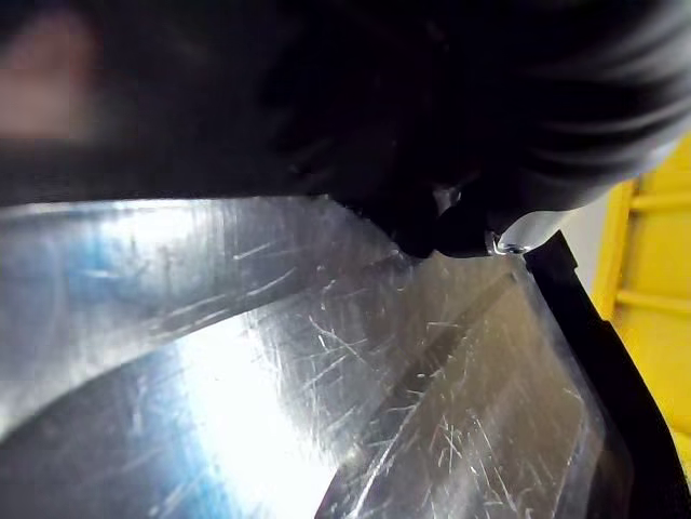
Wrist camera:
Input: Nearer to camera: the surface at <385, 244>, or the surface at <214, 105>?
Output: surface at <214, 105>
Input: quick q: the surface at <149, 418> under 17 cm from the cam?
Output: yes
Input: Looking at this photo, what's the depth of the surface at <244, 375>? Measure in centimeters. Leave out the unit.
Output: 8.3
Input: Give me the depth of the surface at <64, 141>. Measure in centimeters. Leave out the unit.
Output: 6.7
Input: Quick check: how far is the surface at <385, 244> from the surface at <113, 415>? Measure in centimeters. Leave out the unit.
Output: 9.0
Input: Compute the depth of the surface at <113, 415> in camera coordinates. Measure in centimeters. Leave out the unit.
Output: 6.8
